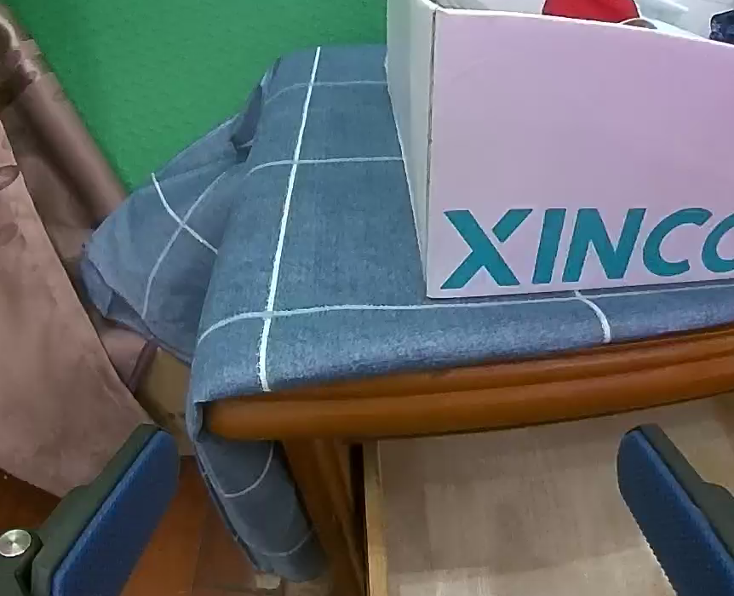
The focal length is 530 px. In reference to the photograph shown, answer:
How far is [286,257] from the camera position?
0.23 metres

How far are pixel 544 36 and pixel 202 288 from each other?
42.2 cm

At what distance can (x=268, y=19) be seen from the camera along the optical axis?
50.5cm

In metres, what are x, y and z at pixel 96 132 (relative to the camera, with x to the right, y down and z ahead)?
(-0.347, -0.205, 0.580)

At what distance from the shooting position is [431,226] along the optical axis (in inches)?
7.36

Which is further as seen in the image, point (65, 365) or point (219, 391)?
point (65, 365)

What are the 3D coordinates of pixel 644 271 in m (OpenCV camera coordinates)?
(0.119, -0.011, 0.203)

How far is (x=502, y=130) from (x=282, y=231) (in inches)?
4.89

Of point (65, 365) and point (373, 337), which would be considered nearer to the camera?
point (373, 337)

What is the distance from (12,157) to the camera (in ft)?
1.43

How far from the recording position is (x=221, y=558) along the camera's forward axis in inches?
23.15

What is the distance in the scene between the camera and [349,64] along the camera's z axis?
0.42 metres

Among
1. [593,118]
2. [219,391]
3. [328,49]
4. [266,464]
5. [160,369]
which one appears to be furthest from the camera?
[160,369]

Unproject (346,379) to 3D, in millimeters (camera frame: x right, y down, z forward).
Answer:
(-7, 29, 184)

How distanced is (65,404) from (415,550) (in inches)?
17.20

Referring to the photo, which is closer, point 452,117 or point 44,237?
point 452,117

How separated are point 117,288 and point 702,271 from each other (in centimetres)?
51.5

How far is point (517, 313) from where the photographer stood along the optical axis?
19.3 centimetres

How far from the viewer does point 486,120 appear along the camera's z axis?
0.16m

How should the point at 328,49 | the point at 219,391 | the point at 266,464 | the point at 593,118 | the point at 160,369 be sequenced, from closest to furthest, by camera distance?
the point at 593,118
the point at 219,391
the point at 266,464
the point at 328,49
the point at 160,369

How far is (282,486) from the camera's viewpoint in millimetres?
291

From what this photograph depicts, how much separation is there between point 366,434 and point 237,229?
12.4cm

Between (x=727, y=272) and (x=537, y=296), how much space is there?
0.10 meters
